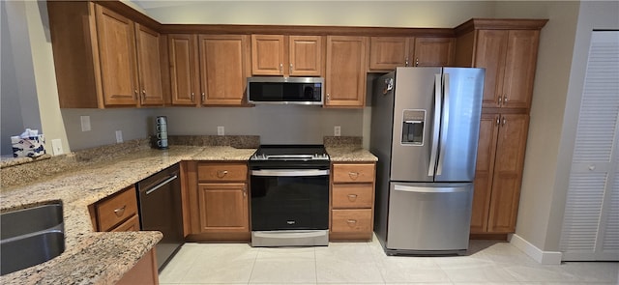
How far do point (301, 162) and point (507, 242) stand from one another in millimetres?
2228

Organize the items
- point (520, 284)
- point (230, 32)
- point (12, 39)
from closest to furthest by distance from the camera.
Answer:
point (12, 39)
point (520, 284)
point (230, 32)

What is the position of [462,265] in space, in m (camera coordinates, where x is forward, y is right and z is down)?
(2.33, 1.34, 1.07)

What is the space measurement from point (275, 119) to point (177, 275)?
1745 millimetres

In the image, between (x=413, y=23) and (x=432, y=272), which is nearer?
(x=432, y=272)

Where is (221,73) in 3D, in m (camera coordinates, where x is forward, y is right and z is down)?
(2.68, -0.89, -0.69)

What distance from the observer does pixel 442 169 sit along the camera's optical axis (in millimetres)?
2305

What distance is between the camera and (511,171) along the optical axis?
254 centimetres

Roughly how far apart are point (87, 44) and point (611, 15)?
12.5 feet

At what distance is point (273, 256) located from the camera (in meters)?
2.44

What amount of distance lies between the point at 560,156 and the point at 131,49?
11.8 ft

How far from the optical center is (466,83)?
220 cm

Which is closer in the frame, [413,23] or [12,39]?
[12,39]

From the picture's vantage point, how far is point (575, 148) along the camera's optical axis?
2156 millimetres

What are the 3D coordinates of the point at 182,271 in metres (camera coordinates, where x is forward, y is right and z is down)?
(2.21, -1.05, 1.07)

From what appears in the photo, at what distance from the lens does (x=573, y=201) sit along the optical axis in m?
2.23

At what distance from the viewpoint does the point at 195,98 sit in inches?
107

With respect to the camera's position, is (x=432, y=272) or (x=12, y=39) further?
(x=432, y=272)

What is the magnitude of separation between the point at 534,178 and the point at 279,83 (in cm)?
248

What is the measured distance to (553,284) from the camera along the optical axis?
2.05m

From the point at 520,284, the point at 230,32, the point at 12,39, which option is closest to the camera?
the point at 12,39

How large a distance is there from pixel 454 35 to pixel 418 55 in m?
0.40

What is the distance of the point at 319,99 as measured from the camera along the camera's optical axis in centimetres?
259
